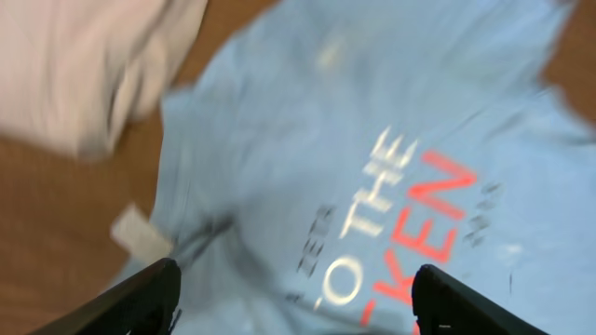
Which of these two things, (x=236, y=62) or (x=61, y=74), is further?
(x=236, y=62)

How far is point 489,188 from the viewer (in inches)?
10.91

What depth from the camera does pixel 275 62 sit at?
0.249m

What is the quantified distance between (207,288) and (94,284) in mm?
85

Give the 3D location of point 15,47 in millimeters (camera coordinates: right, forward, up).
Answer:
(-172, 182, 73)

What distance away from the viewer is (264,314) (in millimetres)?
250

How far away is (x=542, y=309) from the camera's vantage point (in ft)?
0.940

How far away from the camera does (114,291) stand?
6.9 centimetres

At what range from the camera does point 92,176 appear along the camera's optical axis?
0.757 ft

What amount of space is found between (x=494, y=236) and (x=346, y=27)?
0.764ft

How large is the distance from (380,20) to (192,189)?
213 mm

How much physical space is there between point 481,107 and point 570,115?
95 millimetres

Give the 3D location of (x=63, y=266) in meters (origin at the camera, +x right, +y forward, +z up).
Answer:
(-0.180, 0.229, -0.075)

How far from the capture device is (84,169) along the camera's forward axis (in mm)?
230

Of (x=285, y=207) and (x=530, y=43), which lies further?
(x=530, y=43)

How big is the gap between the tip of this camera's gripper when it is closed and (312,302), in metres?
0.180

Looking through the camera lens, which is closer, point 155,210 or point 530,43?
point 155,210

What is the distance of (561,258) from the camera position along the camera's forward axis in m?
0.289

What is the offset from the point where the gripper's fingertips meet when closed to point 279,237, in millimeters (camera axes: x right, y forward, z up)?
(-15, 156, -24)

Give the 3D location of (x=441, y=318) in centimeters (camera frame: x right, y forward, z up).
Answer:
(3.7, 7.9, -3.9)

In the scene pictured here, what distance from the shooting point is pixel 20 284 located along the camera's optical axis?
22.5 cm

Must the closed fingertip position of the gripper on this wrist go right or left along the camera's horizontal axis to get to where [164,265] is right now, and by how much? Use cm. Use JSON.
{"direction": "left", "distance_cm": 3.7}

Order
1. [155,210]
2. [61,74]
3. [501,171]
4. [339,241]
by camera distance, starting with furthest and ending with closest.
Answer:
1. [501,171]
2. [339,241]
3. [155,210]
4. [61,74]

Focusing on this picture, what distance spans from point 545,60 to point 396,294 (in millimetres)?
260

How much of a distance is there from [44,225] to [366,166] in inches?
10.11

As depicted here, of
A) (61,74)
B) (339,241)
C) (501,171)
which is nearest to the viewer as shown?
(61,74)

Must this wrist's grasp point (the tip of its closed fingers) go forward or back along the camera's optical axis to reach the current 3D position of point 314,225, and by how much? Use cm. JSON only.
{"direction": "forward", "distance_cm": 15.9}
